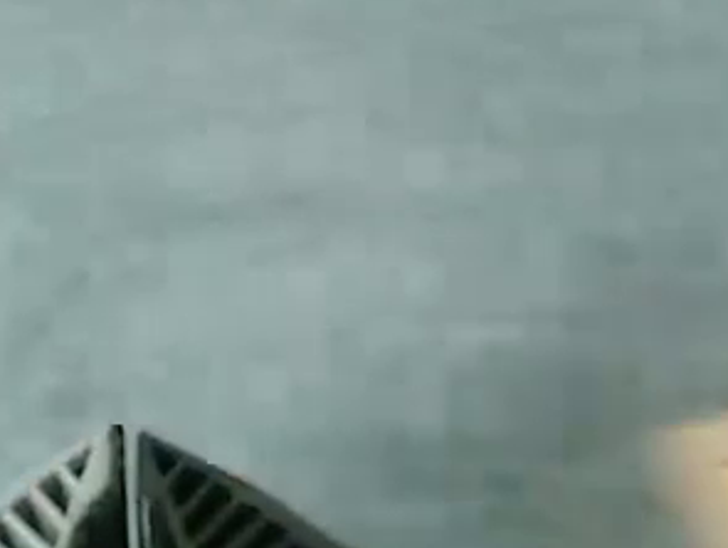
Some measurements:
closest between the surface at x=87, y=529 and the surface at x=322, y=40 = surface at x=87, y=529
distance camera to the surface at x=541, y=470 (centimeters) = 20.6
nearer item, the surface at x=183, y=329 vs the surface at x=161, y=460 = surface at x=161, y=460
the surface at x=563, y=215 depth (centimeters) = 22.5
